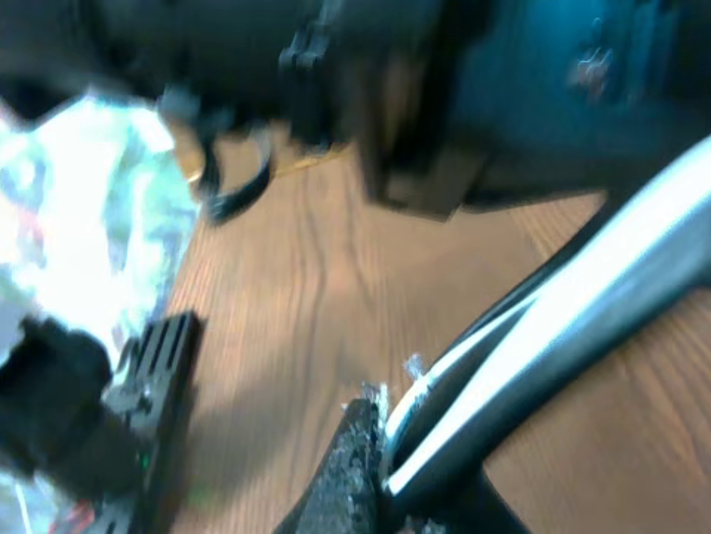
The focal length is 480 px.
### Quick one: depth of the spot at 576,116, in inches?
3.3

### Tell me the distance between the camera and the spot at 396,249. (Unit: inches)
22.7

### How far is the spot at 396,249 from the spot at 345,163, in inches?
11.5

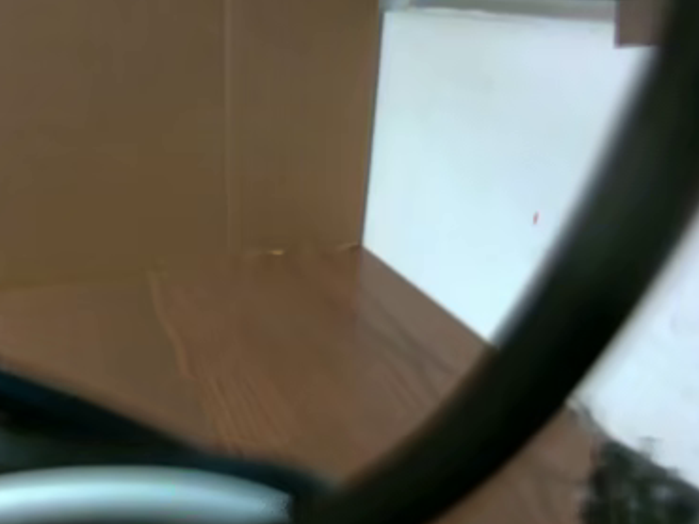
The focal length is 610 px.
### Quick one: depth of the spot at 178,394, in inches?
23.1

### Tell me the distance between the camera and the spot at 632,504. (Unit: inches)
3.3

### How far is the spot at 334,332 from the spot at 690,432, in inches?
14.6

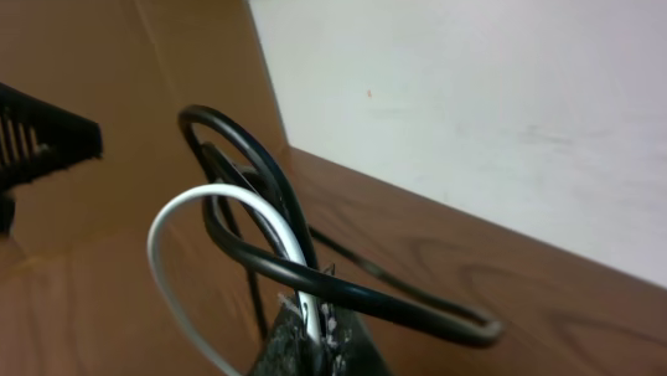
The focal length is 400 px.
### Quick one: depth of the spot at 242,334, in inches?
19.1

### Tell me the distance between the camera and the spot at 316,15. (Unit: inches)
27.2

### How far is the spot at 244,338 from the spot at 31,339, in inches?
13.4

